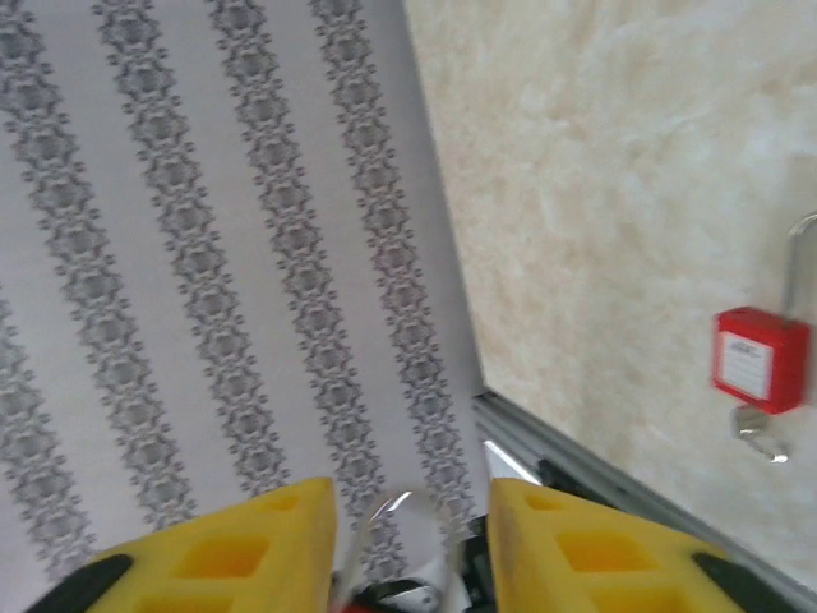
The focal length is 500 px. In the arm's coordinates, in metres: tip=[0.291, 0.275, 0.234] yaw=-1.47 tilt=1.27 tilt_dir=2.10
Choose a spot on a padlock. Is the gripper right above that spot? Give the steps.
Padlock: pixel (761, 345)
Where the gripper would land: right of the image
Offset right in the image ≈ -0.053 m
Offset up in the image ≈ -0.104 m
Image right, in the arm's axes = (cos(yaw), sin(yaw)) = (cos(-1.47), sin(-1.47)) = (0.101, -0.995)
Image up, in the arm's axes = (-sin(yaw), cos(yaw)) = (0.995, 0.101)
Move = offset right × image right + offset up × image up = -0.053 × (0.101, -0.995) + (-0.104) × (0.995, 0.101) = (-0.109, 0.042) m
New position = tip + move = (0.291, 0.275) + (-0.109, 0.042) = (0.182, 0.317) m
Length of the move = √((-0.109)² + 0.042²) = 0.117 m
Lined up (within 0.02 m)? 0.117 ≥ 0.02, so no
